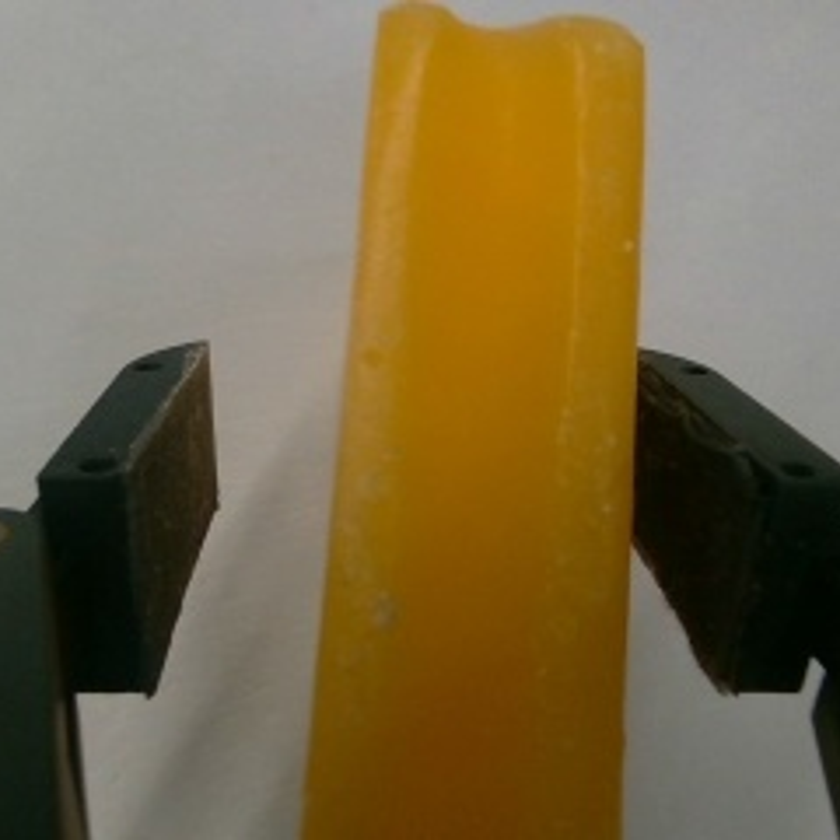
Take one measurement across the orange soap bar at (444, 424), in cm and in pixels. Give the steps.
Actual span ≈ 2.9 cm
Edges: (344, 420), (631, 434)
Span in the image = √((631 - 344)² + (434 - 420)²) = 287 px
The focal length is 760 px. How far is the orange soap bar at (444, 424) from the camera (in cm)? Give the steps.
Depth = focal length × actual span / span in the image = 760 × 2.9 / 287 = 7.7 cm
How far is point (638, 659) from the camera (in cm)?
13.3
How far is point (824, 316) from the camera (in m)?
0.144
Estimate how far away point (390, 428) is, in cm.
7.3
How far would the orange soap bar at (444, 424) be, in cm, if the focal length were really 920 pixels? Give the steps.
Depth = focal length × actual span / span in the image = 920 × 2.9 / 287 = 9.3 cm
